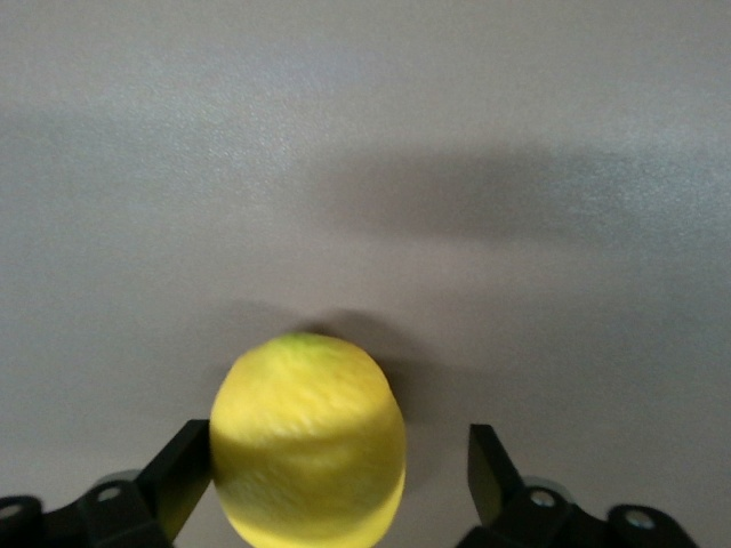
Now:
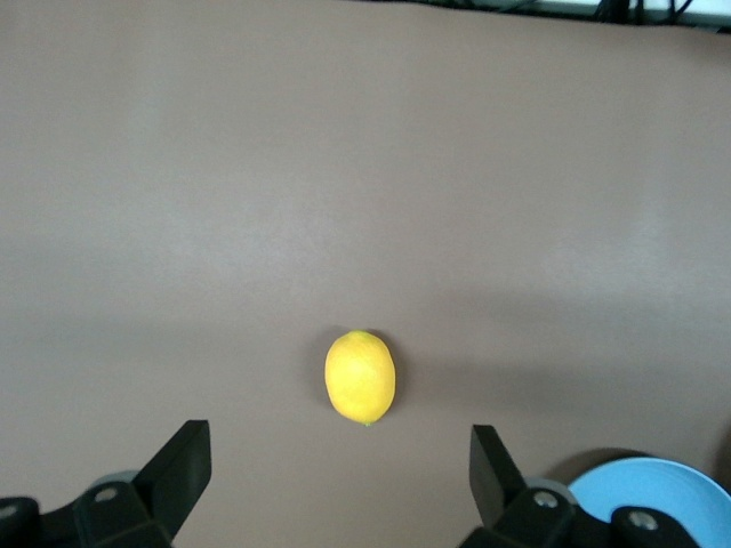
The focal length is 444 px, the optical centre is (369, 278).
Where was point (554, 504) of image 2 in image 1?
on the gripper
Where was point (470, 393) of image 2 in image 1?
[581, 451]
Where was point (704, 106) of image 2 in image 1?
out of view
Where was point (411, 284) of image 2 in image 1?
[444, 188]
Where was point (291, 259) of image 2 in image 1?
[116, 128]
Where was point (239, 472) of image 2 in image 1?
out of view
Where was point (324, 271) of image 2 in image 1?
[207, 157]
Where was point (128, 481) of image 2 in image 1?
on the gripper
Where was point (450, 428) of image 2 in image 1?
hidden
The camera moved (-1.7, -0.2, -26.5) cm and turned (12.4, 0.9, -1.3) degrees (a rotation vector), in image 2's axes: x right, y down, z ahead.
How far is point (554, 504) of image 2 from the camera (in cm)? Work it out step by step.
Same point in image 1: it moves with the camera, so can't triangulate
Depth ≈ 10.3 cm
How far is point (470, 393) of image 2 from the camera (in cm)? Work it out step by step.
Same point in image 1: (581, 451)
Lens distortion: small
Without the rotation = (581, 451) rotated by (-12.4, -0.9, 1.3) degrees = (592, 578)
Disparity in y = 578 - 393 = 185 px
Pixels from centre = 578 - 278 = 300 px
Depth = (focal length * move down - pixels from centre * move ahead) / disparity = (444 * (-0.2) - 300 * (-26.5)) / 185 = (-88.8 - (-7950)) / 185 = 7861.2 / 185 = 42.5 cm
